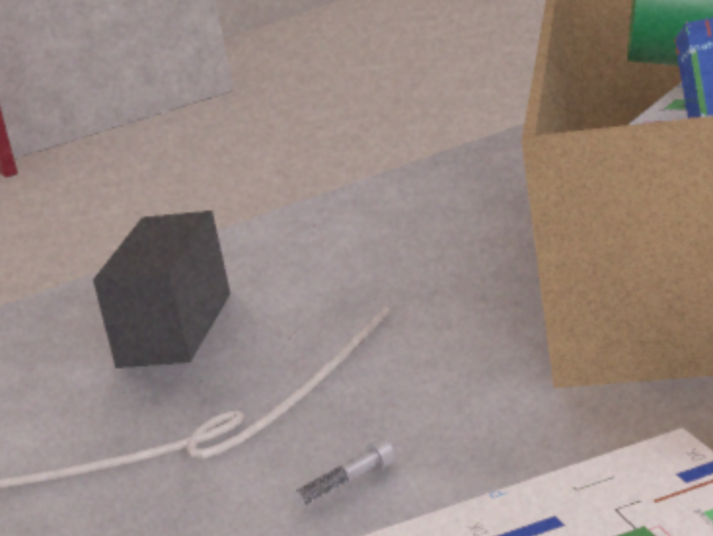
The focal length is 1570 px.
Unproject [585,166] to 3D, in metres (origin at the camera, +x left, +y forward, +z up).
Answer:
(-0.098, 0.676, 0.043)

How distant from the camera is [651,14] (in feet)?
2.64

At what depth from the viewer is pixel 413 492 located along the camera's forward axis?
65.6 centimetres

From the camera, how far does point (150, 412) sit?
2.520 ft

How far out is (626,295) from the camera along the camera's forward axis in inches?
27.43

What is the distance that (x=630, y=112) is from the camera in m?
1.06

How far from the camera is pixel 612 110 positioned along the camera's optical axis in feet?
3.51

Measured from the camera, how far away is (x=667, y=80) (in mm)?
1057

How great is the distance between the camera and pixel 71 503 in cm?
69.7

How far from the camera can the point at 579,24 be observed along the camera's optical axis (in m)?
1.05
